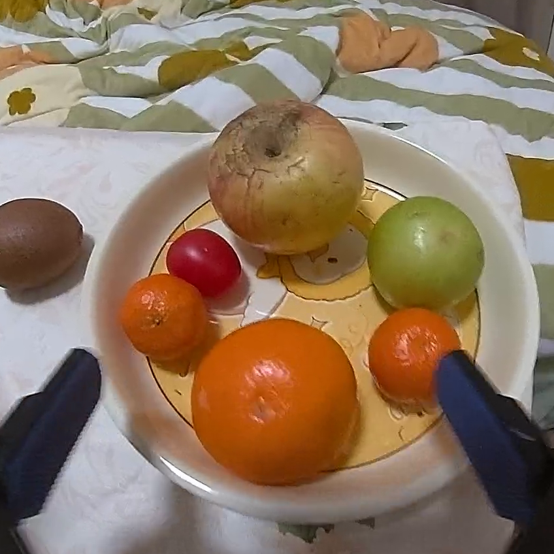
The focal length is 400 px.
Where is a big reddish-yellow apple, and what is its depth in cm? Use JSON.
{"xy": [286, 178], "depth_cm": 15.6}
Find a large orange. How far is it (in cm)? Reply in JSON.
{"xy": [275, 400], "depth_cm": 11.5}
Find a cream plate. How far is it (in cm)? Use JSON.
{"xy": [507, 253], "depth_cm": 16.3}
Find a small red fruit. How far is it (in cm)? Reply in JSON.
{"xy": [203, 261], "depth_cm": 17.4}
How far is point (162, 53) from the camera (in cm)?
69.8
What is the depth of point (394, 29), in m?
0.743
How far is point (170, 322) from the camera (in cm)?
15.1
